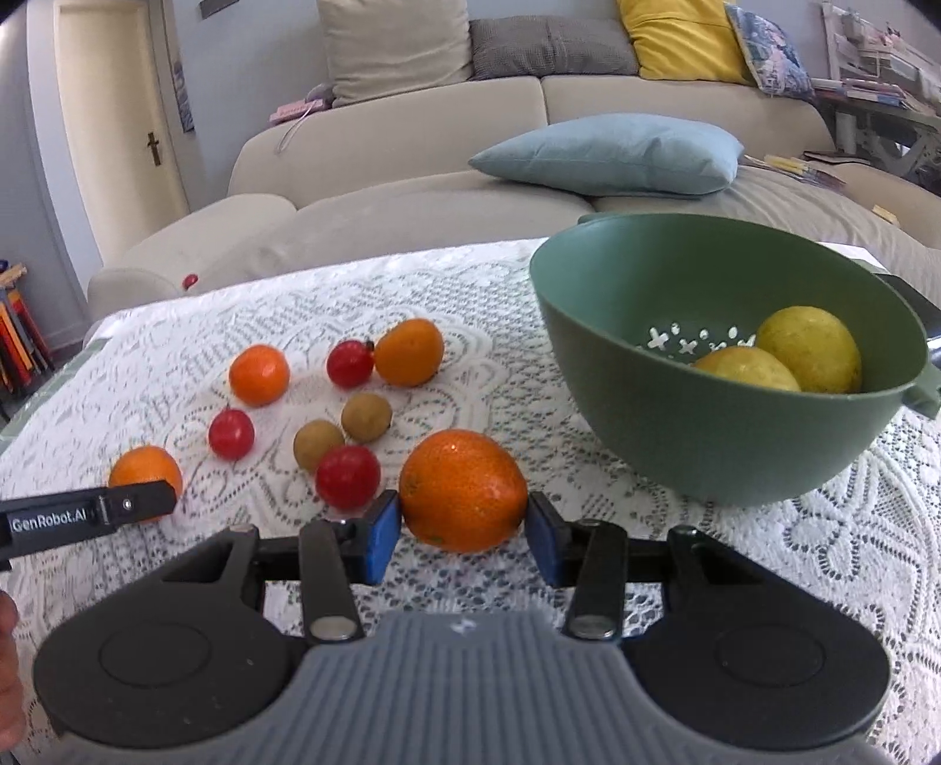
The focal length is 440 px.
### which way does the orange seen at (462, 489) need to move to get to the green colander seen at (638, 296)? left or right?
right

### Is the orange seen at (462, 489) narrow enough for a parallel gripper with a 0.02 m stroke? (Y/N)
N.

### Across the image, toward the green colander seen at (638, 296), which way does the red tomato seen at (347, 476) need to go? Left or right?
right

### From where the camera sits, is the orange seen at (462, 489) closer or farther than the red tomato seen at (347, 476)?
closer

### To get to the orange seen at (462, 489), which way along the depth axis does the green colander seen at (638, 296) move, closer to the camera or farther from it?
closer

